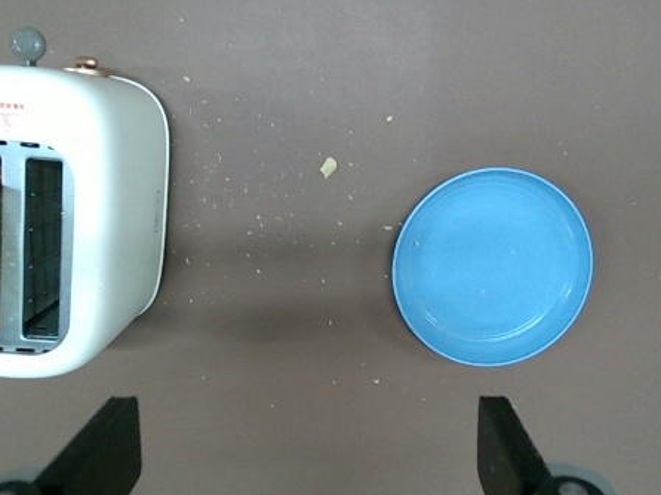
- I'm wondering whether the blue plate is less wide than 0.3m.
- Yes
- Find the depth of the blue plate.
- Approximately 0.575m
